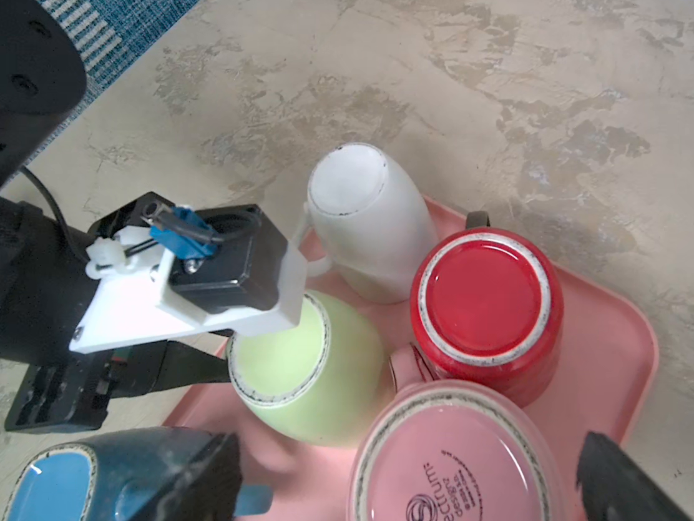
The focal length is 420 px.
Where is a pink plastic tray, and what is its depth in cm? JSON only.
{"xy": [609, 348], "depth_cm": 27.6}
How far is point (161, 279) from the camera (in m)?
0.152
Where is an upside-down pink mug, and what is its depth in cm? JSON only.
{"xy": [459, 508], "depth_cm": 16.0}
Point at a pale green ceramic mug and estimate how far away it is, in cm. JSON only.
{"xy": [311, 373], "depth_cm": 21.1}
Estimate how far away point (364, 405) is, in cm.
23.8
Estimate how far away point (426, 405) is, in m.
0.176
